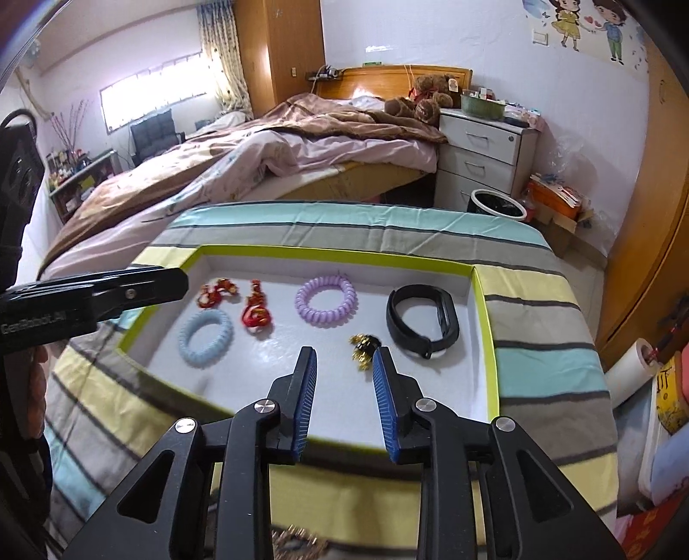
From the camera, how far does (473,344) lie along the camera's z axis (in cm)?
18.0

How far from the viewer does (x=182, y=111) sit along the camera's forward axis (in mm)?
1889

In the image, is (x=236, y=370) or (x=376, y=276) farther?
(x=376, y=276)

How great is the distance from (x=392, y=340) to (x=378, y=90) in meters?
2.00

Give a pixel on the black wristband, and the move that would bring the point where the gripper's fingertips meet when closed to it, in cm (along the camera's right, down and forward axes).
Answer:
[420,320], offset (6.2, -1.1, 7.7)

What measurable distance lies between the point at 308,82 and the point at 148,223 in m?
2.16

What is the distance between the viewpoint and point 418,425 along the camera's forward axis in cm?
7.4

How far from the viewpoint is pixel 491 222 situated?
0.30m

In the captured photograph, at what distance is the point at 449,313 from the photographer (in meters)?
0.19

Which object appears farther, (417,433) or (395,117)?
(395,117)

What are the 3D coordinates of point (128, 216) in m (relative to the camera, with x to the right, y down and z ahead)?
(-0.643, -0.218, 0.580)

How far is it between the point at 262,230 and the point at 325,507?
310 mm

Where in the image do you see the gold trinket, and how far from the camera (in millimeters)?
[363, 346], 177 millimeters

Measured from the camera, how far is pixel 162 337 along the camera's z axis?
8.11 inches

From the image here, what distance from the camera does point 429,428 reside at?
70 mm

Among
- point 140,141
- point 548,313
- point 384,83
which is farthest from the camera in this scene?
point 140,141

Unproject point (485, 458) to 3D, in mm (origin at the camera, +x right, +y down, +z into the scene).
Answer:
(44, 52, 60)

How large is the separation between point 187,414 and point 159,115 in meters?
2.81

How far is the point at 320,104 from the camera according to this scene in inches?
62.69

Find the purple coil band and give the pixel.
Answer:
(326, 300)
